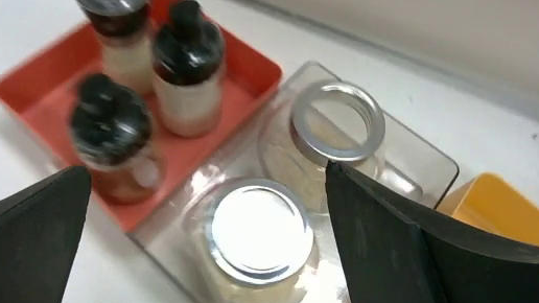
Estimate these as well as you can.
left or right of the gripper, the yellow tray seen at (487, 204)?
right
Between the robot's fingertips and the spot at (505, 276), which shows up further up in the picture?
the robot's fingertips
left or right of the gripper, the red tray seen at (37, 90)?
left
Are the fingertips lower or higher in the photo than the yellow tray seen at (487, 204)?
higher
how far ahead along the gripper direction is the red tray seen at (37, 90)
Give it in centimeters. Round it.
roughly 20 cm
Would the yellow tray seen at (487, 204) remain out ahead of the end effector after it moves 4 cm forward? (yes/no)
yes
